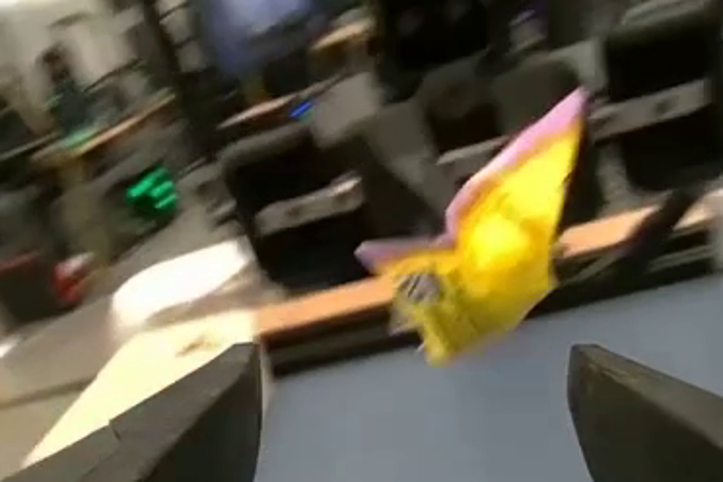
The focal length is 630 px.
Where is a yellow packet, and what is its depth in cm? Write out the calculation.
Pixel: (471, 276)
Edge pixels: (473, 179), (551, 288)
Apparent size = √((551 - 473)² + (288 - 179)²) = 134 px
Real size ≈ 3.5 cm
Depth = focal length × real size / apparent size = 630 × 3.5 / 134 = 16.5 cm
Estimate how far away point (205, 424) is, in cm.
7.6
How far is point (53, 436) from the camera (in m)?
0.499
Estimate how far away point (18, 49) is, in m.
4.155
